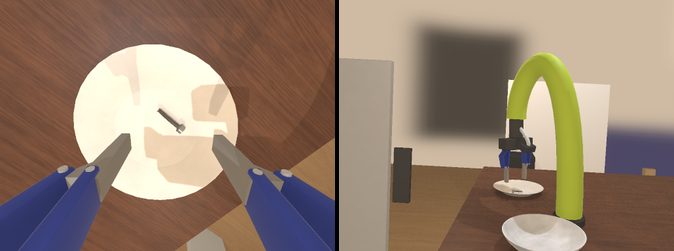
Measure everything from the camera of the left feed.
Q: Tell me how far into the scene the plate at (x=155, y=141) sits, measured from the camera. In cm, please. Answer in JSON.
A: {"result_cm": 17.8}
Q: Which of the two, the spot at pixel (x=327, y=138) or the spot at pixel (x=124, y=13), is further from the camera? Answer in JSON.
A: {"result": "spot at pixel (x=327, y=138)"}
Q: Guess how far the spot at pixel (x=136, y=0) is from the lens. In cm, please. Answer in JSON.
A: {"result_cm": 13.4}
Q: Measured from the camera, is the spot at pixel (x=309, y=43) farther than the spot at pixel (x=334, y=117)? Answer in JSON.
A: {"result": false}
